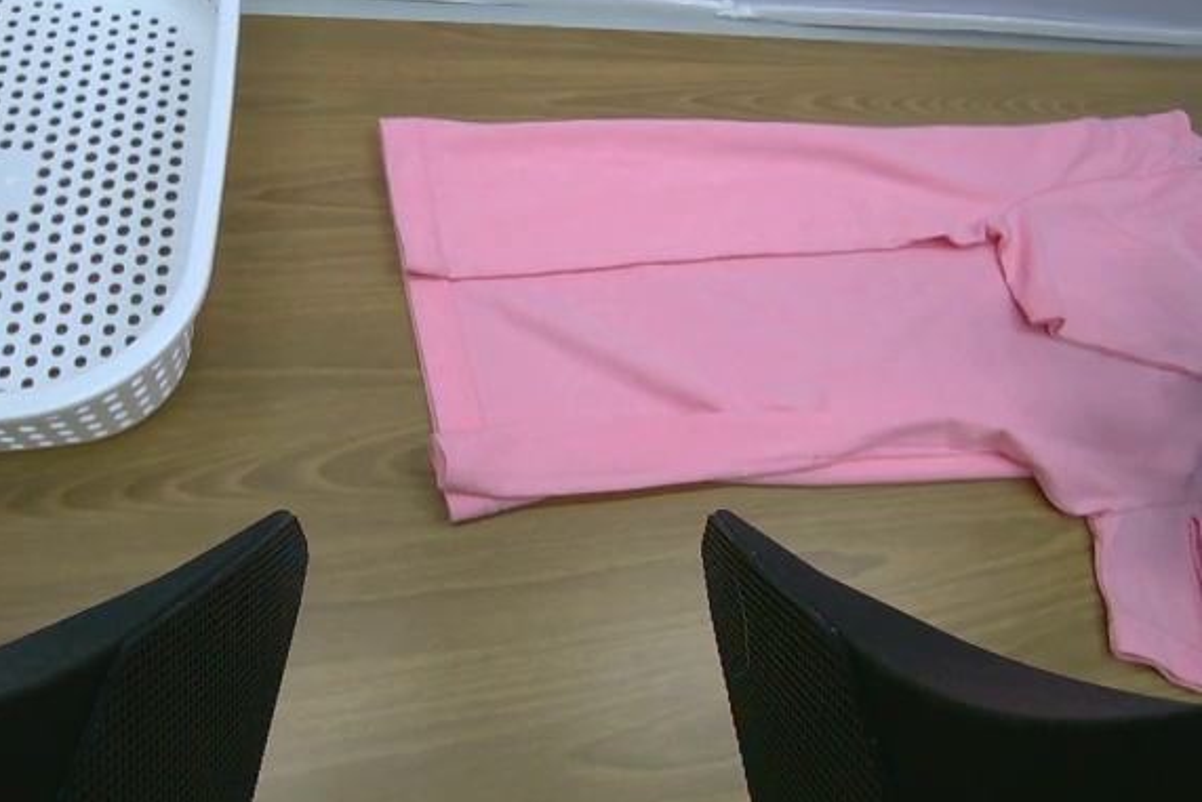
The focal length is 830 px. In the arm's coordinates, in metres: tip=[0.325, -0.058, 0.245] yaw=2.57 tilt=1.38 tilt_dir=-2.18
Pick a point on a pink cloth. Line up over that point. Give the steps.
Pink cloth: pixel (657, 302)
Spot straight below the gripper: (423, 715)
Offset right in the picture ≈ 0.119 m
Offset up in the picture ≈ 0.225 m
Picture right, in the arm's axes = (cos(yaw), sin(yaw)) = (cos(2.57), sin(2.57)) = (-0.841, 0.541)
Picture up, in the arm's axes = (-sin(yaw), cos(yaw)) = (-0.541, -0.841)
Move = offset right × picture right + offset up × picture up = 0.119 × (-0.841, 0.541) + 0.225 × (-0.541, -0.841) = (-0.222, -0.125) m
Target = tip + move = (0.325, -0.058) + (-0.222, -0.125) = (0.103, -0.183) m
Length of the move = √((-0.222)² + (-0.125)²) = 0.255 m
Lined up before the move (within 0.02 m)? 0.255 ≥ 0.02, so no
